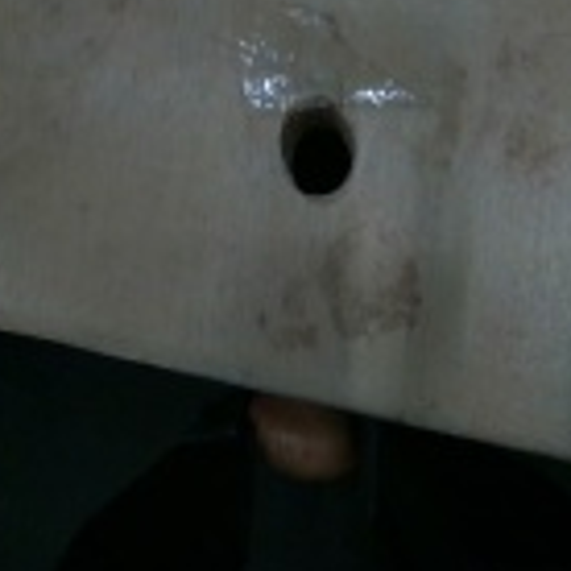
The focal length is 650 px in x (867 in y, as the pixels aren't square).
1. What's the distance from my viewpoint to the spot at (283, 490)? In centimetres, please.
Relative to the camera, the spot at (283, 490) sits at a depth of 18.3 cm.
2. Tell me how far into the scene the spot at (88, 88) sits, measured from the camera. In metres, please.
Relative to the camera, the spot at (88, 88) sits at a depth of 0.078 m.
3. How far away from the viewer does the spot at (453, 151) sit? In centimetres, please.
From where the picture was taken, the spot at (453, 151) is about 7.6 cm away.
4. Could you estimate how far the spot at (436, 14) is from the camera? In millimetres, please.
Looking through the camera, the spot at (436, 14) is about 76 mm away.
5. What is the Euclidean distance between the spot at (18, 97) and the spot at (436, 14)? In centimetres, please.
The estimated distance from the spot at (436, 14) to the spot at (18, 97) is 5.0 cm.
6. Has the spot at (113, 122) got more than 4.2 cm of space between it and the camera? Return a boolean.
true
